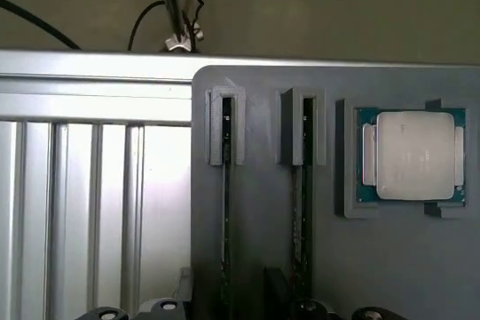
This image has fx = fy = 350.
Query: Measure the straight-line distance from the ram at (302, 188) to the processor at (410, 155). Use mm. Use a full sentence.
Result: The vector from the ram to the processor has a length of 54 mm.
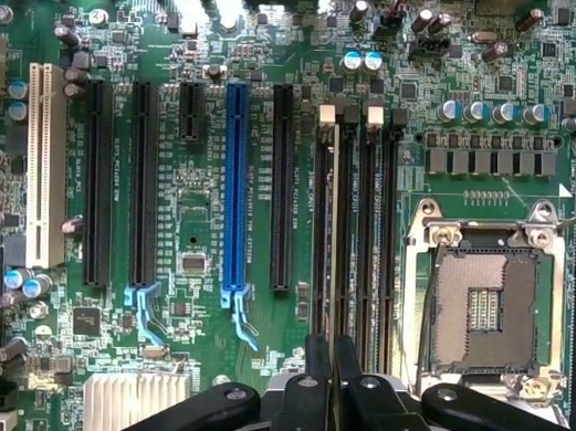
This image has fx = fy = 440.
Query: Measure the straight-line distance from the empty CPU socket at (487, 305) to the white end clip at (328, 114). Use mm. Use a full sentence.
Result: The vector from the empty CPU socket to the white end clip has a length of 117 mm.
